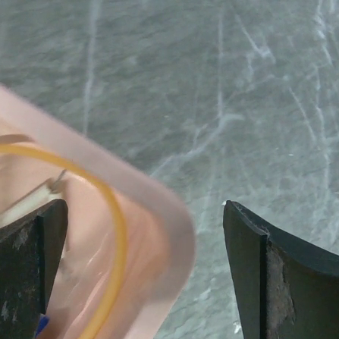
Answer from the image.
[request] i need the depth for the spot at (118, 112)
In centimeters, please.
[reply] 28.3
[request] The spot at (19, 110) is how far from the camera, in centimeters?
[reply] 13.4
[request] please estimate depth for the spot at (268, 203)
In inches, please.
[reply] 12.0
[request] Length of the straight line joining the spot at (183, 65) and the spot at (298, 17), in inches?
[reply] 4.7
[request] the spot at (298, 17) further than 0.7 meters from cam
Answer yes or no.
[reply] No
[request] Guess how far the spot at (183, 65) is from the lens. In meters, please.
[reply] 0.291
